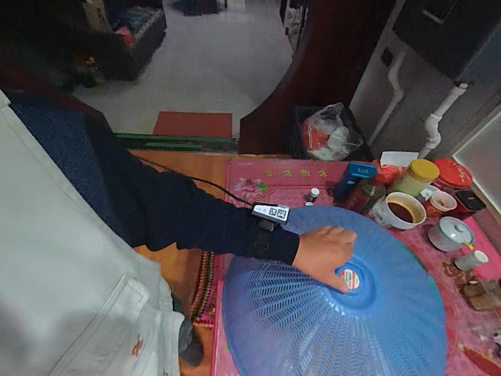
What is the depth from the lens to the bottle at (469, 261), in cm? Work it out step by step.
Edge pixels: (455, 266), (486, 255)
Actual size parallel to the image plane ≈ 9.5 cm
Apparent size = √((486 - 455)² + (266 - 255)²) = 33 px
Focal length ≈ 220 px
Depth = focal length × actual size / apparent size = 220 × 9.5 / 33 = 63.3 cm
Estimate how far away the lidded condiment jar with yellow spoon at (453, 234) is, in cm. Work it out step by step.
Edge pixels: (427, 235), (474, 235)
Actual size parallel to the image plane ≈ 14.6 cm
Apparent size = 474 - 427 = 47 px
Depth = focal length × actual size / apparent size = 220 × 14.6 / 47 = 68.3 cm
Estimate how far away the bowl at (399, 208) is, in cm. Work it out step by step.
Edge pixels: (370, 209), (426, 217)
Actual size parallel to the image plane ≈ 18.8 cm
Apparent size = √((426 - 370)² + (217 - 209)²) = 57 px
Depth = focal length × actual size / apparent size = 220 × 18.8 / 57 = 72.6 cm
